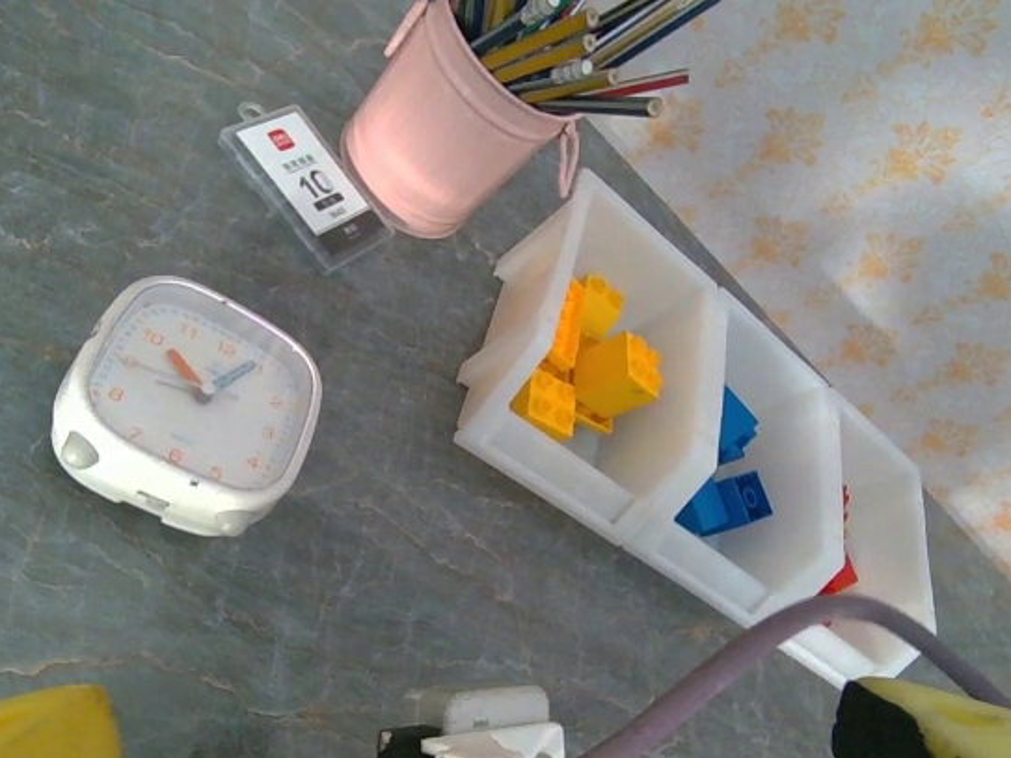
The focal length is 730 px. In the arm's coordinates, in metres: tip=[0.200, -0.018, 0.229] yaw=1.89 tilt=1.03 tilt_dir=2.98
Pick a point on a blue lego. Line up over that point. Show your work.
Blue lego: at (738, 423)
Spot straight below the gripper: (98, 753)
Offset right in the image ≈ 0.331 m
Offset up in the image ≈ 0.195 m
Image right, in the arm's axes = (cos(yaw), sin(yaw)) = (cos(1.89), sin(1.89)) = (-0.314, 0.949)
Image up, in the arm's axes = (-sin(yaw), cos(yaw)) = (-0.949, -0.314)
Move = offset right * image right + offset up * image up = 0.331 * (-0.314, 0.949) + 0.195 * (-0.949, -0.314) = (-0.289, 0.253) m
Target = tip + move = (0.200, -0.018) + (-0.289, 0.253) = (-0.089, 0.235) m
Distance to move = sqrt((-0.289)^2 + 0.253^2) = 0.384 m
Lined up already (within 0.02 m)? 0.384 >= 0.02, so no
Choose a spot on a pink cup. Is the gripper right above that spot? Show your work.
Pink cup: at (440, 135)
Spot straight below the gripper: (98, 753)
Offset right in the image ≈ 0.097 m
Offset up in the image ≈ 0.293 m
Image right, in the arm's axes = (cos(yaw), sin(yaw)) = (cos(1.89), sin(1.89)) = (-0.314, 0.949)
Image up, in the arm's axes = (-sin(yaw), cos(yaw)) = (-0.949, -0.314)
Move = offset right * image right + offset up * image up = 0.097 * (-0.314, 0.949) + 0.293 * (-0.949, -0.314) = (-0.309, 0.000) m
Target = tip + move = (0.200, -0.018) + (-0.309, 0.000) = (-0.109, -0.018) m
Distance to move = sqrt((-0.309)^2 + 0.000^2) = 0.309 m
Lined up (within 0.02 m)? 0.309 >= 0.02, so no
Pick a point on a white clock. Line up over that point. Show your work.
White clock: at (187, 401)
Spot straight below the gripper: (98, 753)
Offset right in the image ≈ 0.003 m
Offset up in the image ≈ 0.127 m
Image right, in the arm's axes = (cos(yaw), sin(yaw)) = (cos(1.89), sin(1.89)) = (-0.314, 0.949)
Image up, in the arm's axes = (-sin(yaw), cos(yaw)) = (-0.949, -0.314)
Move = offset right * image right + offset up * image up = 0.003 * (-0.314, 0.949) + 0.127 * (-0.949, -0.314) = (-0.121, -0.037) m
Target = tip + move = (0.200, -0.018) + (-0.121, -0.037) = (0.079, -0.055) m
Distance to move = sqrt((-0.121)^2 + (-0.037)^2) = 0.127 m
Lined up already (within 0.02 m)? 0.127 >= 0.02, so no
